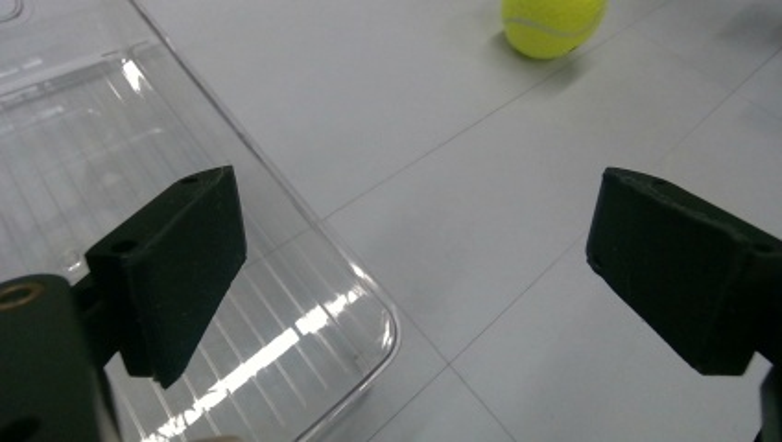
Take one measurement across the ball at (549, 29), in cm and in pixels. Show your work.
Physical span ≈ 5.7 cm
Opposite edges: (504, 29), (594, 29)
Apparent span = 594 − 504 = 90 px
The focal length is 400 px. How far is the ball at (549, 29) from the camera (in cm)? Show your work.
Depth = focal length × physical span / apparent span = 400 × 5.7 / 90 = 25.3 cm
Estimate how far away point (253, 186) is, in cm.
20.6
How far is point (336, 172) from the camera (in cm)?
21.7
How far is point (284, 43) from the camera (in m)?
0.267
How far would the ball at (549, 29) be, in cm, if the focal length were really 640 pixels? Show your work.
Depth = focal length × physical span / apparent span = 640 × 5.7 / 90 = 40.5 cm
